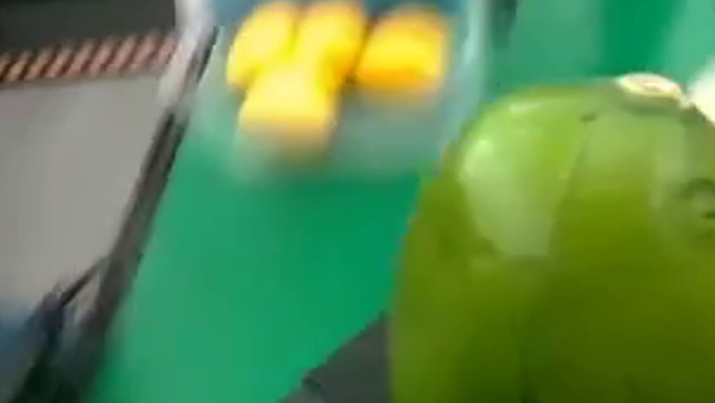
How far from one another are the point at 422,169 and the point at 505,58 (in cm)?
12.9

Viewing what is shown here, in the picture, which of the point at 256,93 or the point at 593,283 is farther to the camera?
the point at 256,93

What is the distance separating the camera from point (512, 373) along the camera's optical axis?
6.3 cm

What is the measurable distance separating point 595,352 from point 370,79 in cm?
50.9

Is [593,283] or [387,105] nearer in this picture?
[593,283]

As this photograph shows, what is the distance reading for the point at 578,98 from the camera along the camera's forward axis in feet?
0.23

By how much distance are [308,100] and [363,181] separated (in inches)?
2.64

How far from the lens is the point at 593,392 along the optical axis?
6.2 centimetres

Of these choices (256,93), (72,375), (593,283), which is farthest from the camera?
(256,93)

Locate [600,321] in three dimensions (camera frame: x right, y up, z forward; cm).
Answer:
(2.0, -1.0, 6.2)

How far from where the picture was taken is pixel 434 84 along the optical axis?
53.3 centimetres

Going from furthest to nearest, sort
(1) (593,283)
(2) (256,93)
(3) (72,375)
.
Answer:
(2) (256,93), (3) (72,375), (1) (593,283)

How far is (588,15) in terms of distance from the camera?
1.980ft

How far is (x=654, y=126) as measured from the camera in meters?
0.07

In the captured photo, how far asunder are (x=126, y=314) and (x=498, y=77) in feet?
1.02

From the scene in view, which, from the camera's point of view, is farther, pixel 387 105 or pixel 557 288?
pixel 387 105

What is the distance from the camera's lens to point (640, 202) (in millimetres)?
62

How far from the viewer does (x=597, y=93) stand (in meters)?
0.07

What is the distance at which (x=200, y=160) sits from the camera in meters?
0.62

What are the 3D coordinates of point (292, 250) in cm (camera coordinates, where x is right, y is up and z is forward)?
(-4.1, -3.2, 52.9)

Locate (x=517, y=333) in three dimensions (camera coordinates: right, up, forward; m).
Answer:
(0.013, -0.011, 0.063)

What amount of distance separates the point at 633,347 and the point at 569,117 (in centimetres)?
2.1
